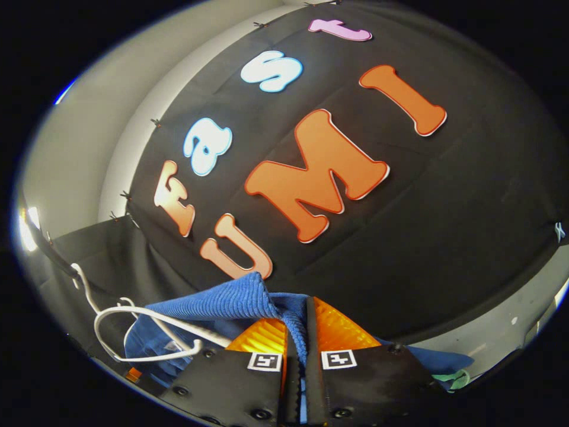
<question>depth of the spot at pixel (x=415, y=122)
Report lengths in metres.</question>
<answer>It's 0.373 metres away.</answer>
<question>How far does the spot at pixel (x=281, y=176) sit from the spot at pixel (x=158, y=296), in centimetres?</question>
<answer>approx 86.9 centimetres</answer>
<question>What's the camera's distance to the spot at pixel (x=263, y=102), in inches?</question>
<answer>It's 19.6 inches away.</answer>
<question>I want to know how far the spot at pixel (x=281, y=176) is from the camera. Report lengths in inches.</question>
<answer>21.5 inches, roughly.</answer>
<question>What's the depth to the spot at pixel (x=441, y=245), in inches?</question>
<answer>About 17.7 inches.</answer>
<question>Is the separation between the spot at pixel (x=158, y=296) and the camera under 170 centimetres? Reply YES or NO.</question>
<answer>YES</answer>
